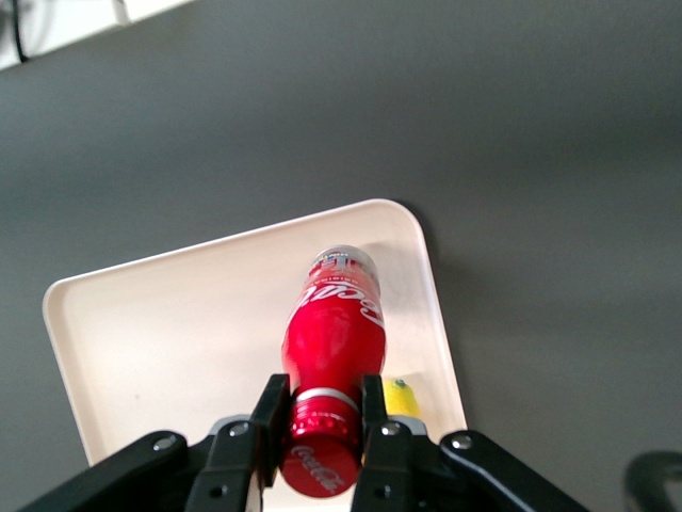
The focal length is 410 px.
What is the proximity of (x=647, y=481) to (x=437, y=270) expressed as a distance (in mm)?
209

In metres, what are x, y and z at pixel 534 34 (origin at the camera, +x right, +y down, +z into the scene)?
(0.126, -0.148, 0.272)

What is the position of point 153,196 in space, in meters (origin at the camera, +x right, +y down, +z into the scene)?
(-0.163, -0.051, 0.347)

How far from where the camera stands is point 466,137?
29.0cm

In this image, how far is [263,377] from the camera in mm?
341

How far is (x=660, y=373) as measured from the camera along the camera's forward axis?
0.280m

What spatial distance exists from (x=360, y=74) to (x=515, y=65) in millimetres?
107

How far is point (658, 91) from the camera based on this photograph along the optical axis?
0.853 feet

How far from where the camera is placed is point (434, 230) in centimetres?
30.1

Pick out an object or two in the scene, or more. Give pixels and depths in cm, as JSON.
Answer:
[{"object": "bottle", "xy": [333, 331], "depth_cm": 15.9}, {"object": "tray", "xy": [160, 331], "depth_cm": 35.9}]

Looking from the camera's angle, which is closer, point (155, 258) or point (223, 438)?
point (223, 438)

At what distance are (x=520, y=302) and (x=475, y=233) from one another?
0.195 feet

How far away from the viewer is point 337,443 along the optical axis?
0.388 feet

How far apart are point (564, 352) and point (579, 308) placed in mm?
33

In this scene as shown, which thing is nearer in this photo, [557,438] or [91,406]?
[557,438]

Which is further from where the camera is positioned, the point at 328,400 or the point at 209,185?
the point at 209,185

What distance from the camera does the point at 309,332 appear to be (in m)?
0.163

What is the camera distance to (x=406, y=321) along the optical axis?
30.9cm
